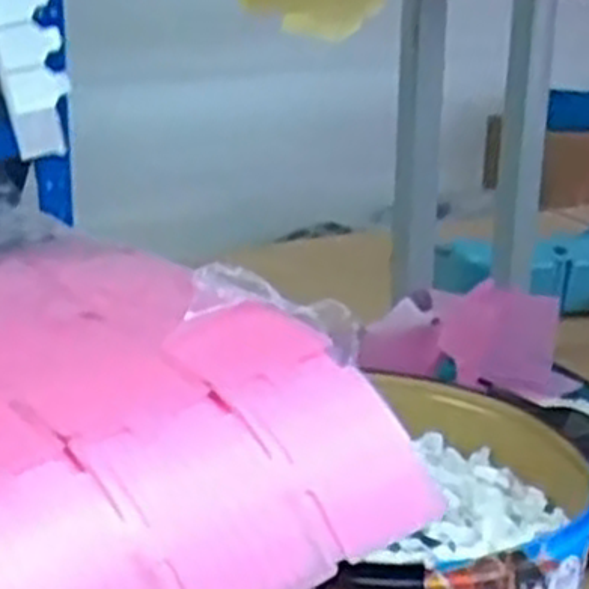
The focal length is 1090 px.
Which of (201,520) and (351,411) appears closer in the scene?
(201,520)

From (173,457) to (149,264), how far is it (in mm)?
172

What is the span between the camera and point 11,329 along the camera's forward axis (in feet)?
1.868

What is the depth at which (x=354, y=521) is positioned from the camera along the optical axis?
1.644 ft

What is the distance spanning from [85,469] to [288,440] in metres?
0.101

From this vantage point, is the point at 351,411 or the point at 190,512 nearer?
the point at 190,512

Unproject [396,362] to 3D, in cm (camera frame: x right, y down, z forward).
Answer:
(9.2, 6.1, 99.3)

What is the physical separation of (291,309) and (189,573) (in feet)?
0.609

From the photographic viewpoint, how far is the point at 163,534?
0.455 m

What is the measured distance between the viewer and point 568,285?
1.249 metres

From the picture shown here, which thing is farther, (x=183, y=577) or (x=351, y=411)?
(x=351, y=411)

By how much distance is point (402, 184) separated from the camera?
116.5 cm

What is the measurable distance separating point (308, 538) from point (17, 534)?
0.425 ft

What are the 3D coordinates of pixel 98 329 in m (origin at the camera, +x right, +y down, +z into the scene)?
(-0.104, 0.018, 0.570)

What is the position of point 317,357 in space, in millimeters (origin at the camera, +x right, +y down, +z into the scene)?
(11, 33, 565)

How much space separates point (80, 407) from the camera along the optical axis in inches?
19.56

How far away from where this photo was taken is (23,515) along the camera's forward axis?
0.439m

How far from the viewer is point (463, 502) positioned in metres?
0.816

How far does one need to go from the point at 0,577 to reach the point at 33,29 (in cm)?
23.9

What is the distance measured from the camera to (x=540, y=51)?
1311mm

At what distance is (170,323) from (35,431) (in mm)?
108
